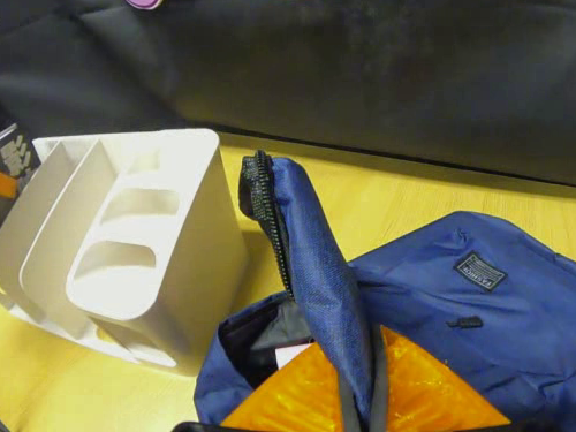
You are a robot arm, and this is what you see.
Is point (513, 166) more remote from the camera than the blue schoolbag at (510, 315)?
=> yes
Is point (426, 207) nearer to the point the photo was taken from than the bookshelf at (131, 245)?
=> no
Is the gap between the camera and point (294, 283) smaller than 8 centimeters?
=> no
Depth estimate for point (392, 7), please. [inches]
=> 13.9 inches
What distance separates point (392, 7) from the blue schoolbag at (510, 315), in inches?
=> 16.1 inches
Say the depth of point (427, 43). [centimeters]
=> 37.6 centimeters
